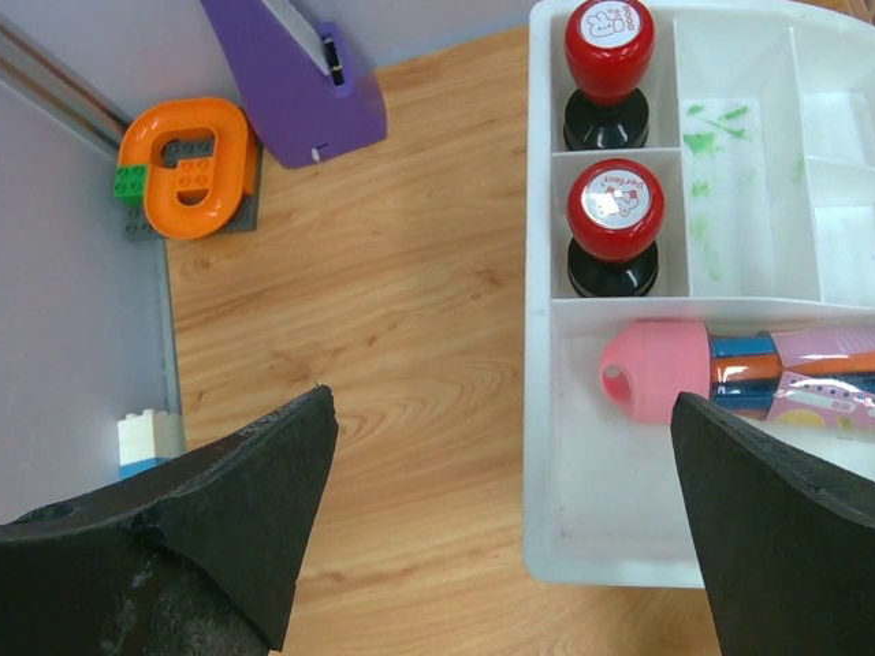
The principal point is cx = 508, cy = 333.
- Give the position of the purple stapler in the camera frame (x forward, y left, z up), in cm.
= (47.0, 16.1, 20.2)
